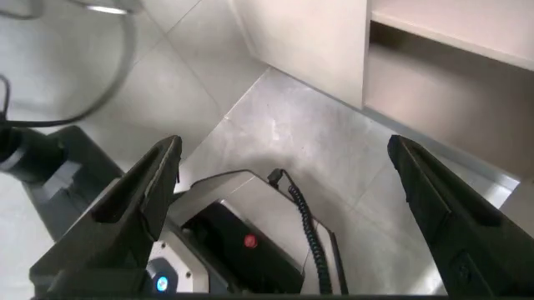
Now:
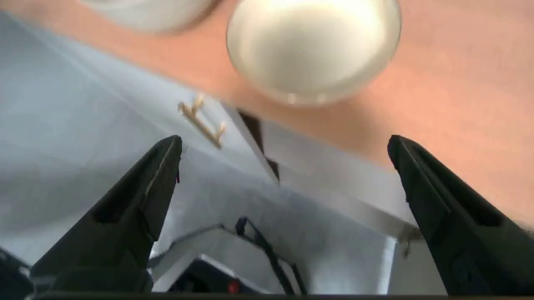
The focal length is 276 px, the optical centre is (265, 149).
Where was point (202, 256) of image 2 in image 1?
[222, 201]
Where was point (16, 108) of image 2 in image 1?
out of view
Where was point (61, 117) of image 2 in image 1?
out of view
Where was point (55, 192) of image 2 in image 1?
[90, 77]
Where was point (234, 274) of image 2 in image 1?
[255, 228]
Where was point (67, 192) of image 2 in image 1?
[101, 84]
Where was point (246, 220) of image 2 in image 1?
[282, 171]
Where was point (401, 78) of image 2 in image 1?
out of view
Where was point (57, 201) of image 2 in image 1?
[89, 90]
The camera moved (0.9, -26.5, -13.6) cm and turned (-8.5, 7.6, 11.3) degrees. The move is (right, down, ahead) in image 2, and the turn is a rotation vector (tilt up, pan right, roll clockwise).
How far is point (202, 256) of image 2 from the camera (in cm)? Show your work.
Match in image 1: (222, 201)
Lens distortion: small
Corrected for the turn = (222, 201) rotated by (8.5, -7.6, -11.3) degrees = (192, 172)
Disparity in y = 172 - 256 = -84 px
Pixels from centre = 172 - 149 = 23 px
Depth = (focal length × move down - pixels from centre × move ahead) / disparity = (276 × (-26.5) - 23 × (-13.6)) / (-84) = (-7314 - (-312.8)) / (-84) = -7001.2 / (-84) = 83.3 cm
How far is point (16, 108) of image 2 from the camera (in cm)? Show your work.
Match in image 1: out of view, so can't triangulate
Depth ≈ 51.9 cm
